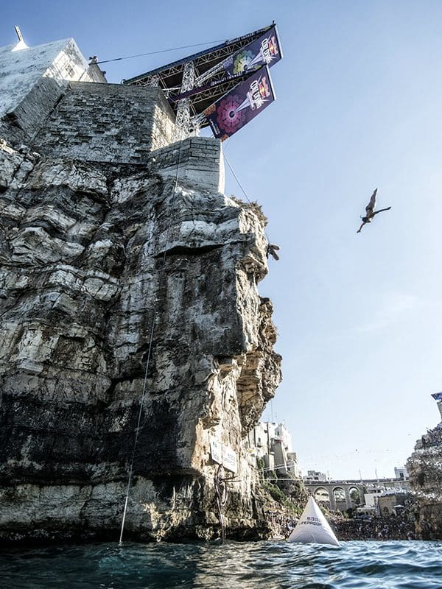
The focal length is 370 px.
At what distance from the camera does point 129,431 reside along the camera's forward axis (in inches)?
256

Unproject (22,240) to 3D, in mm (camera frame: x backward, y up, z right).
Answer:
(-8242, 1201, -4404)

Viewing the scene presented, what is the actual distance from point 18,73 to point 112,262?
11.9 m

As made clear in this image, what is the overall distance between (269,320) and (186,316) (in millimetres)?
5560

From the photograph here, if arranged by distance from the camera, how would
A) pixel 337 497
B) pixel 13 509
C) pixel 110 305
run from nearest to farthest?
pixel 13 509 → pixel 110 305 → pixel 337 497

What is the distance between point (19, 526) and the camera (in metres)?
5.50

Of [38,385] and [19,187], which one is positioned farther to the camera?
[19,187]

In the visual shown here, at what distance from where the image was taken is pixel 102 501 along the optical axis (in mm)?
5922

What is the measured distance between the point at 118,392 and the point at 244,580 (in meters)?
3.99

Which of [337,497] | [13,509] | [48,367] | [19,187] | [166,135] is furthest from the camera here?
[337,497]

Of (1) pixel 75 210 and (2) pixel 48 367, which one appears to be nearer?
(2) pixel 48 367

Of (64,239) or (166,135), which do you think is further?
(166,135)

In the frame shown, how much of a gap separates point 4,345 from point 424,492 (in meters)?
25.5

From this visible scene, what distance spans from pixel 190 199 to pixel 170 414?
5.22 meters

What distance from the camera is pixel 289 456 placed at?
57.5 m

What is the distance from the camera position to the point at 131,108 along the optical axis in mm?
13891

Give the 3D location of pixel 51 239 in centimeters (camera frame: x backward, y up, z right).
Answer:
(-846, 125, -387)

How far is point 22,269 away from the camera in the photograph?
7.97 metres

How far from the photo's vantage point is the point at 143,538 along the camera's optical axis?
18.2ft

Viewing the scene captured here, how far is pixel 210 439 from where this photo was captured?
6660mm

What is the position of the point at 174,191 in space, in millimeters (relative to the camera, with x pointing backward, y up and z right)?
(-9320, 2578, -1155)

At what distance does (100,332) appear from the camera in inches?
297

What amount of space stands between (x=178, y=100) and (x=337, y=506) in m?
59.1
